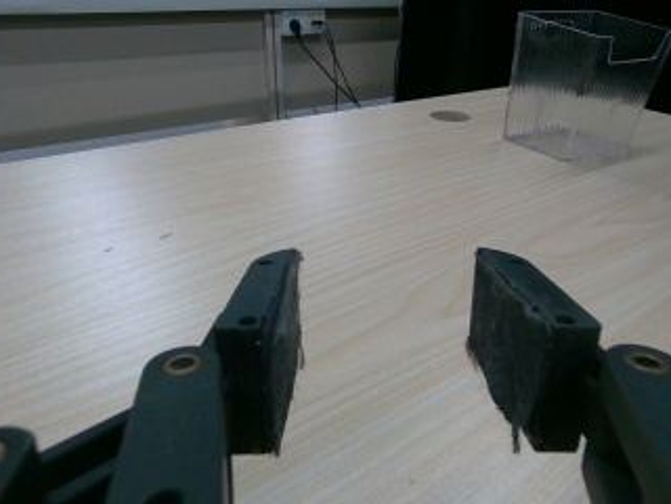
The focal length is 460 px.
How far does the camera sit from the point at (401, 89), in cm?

About 162.0 cm.

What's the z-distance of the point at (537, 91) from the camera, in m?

Roughly 0.405 m from the viewpoint.

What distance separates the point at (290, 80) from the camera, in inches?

Roughly 68.6 in from the viewpoint.

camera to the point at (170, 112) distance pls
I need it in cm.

Close to 157.5 cm.

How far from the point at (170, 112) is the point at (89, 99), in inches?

Around 9.7 in.

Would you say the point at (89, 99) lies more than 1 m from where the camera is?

Yes.

